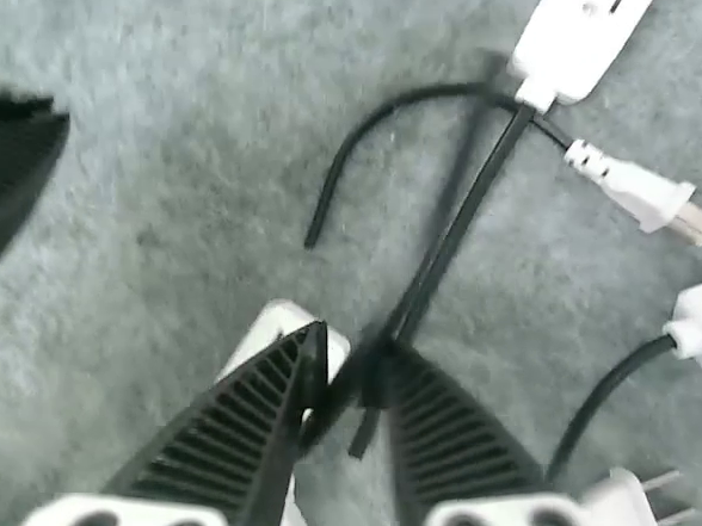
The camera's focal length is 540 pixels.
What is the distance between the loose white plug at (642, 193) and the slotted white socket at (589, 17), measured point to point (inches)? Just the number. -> 2.3
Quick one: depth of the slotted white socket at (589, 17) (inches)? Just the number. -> 6.5
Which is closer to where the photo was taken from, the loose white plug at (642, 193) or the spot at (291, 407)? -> spot at (291, 407)
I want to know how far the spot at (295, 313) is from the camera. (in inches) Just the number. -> 6.7
